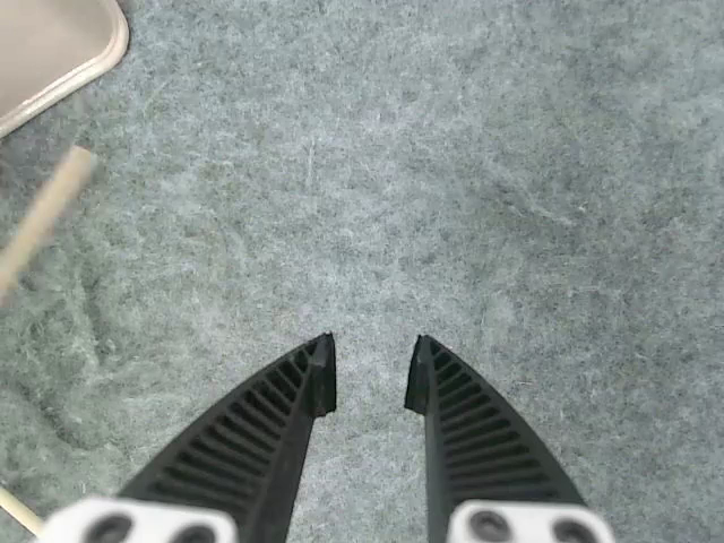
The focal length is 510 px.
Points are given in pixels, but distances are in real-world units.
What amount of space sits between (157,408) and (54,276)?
78mm

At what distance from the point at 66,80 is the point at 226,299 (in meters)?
0.13

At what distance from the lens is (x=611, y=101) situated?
20.7cm

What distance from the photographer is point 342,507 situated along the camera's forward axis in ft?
0.69

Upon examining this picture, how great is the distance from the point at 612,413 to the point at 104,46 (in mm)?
271

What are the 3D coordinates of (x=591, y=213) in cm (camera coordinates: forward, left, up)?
(20.4, -8.7, 2.3)

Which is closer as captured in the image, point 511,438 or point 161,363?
point 511,438

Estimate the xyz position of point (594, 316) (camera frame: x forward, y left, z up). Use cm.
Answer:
(20.2, -8.7, -1.7)

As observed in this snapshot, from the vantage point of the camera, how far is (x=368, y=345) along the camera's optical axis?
213mm

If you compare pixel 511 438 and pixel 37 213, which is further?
pixel 37 213

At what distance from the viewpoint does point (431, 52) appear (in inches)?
8.60

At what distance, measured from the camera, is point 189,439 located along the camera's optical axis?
9.2 centimetres

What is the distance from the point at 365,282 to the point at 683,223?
5.01 inches

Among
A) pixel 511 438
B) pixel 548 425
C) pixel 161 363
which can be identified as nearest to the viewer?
pixel 511 438

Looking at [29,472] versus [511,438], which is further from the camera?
[29,472]

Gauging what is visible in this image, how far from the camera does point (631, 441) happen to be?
19.6 centimetres

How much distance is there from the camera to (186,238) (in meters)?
0.23

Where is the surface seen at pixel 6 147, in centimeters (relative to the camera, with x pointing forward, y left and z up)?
(24.3, 17.5, 5.9)

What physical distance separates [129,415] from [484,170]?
185 mm

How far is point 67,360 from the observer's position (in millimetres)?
229

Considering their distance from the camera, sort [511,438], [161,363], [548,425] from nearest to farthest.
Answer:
[511,438] → [548,425] → [161,363]

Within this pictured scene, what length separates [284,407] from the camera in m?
0.11

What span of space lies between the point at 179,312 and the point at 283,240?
0.06 meters
